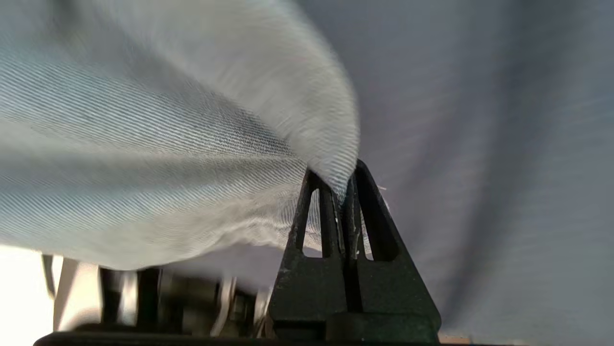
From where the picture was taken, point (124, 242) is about 17.1 cm away.
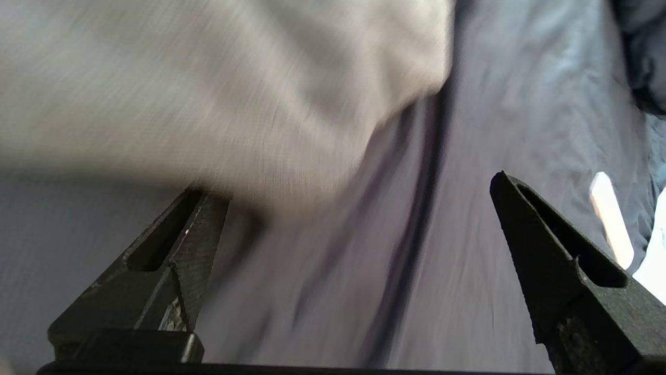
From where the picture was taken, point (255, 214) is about 15.5 cm away.
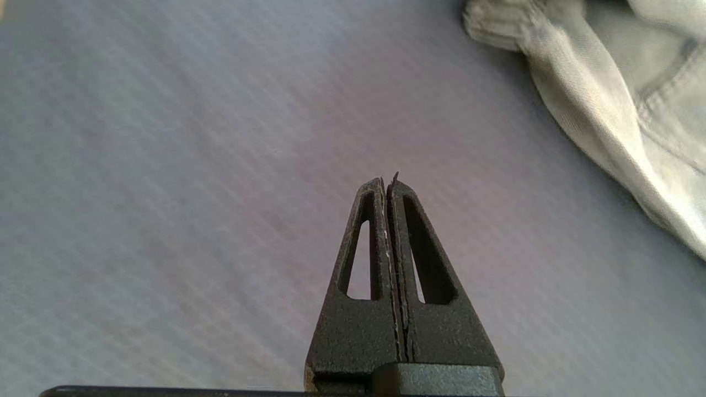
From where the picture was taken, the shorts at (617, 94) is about 20.4 cm away.
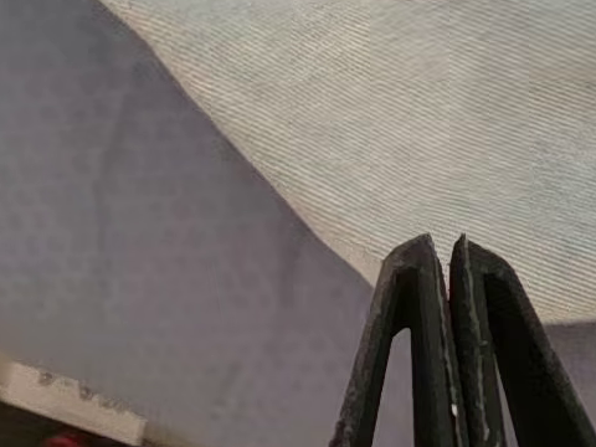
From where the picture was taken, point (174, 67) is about 19.1 cm away.
